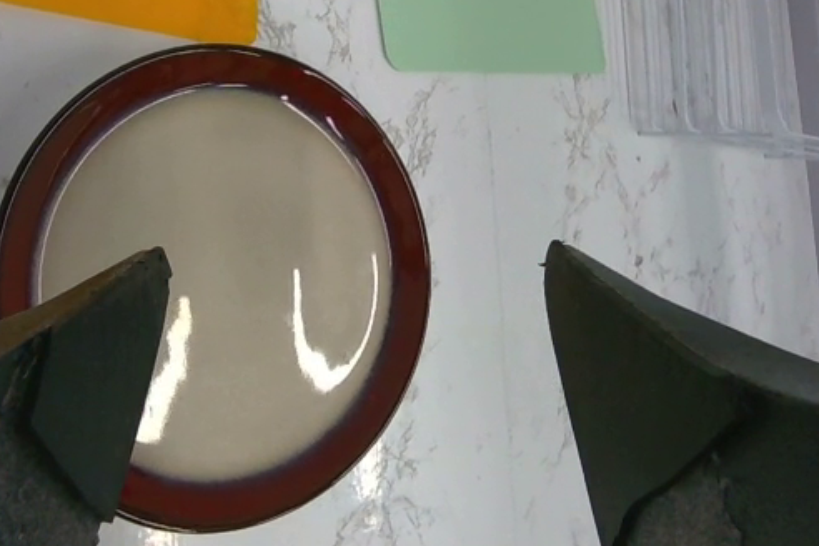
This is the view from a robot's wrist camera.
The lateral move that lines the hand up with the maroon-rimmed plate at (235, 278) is 5.6 centimetres left.
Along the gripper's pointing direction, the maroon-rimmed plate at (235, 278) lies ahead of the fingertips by 7.8 centimetres.
